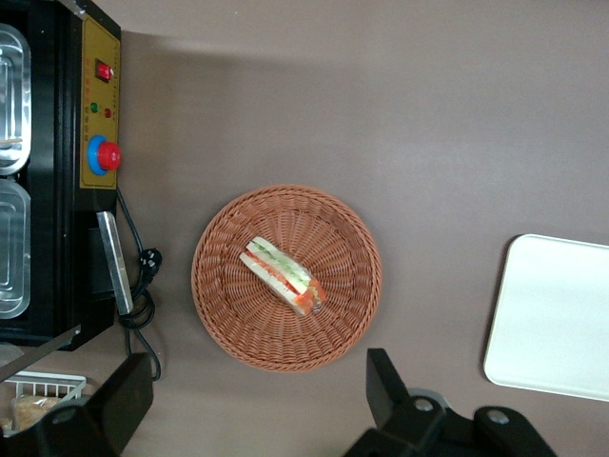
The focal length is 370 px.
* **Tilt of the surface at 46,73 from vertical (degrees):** 86 degrees
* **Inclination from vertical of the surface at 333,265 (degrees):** 89 degrees
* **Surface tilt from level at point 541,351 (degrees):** 0 degrees
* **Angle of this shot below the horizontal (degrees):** 85 degrees
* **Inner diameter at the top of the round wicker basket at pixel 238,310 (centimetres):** 28 cm
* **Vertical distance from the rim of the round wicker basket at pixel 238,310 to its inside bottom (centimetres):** 4 cm
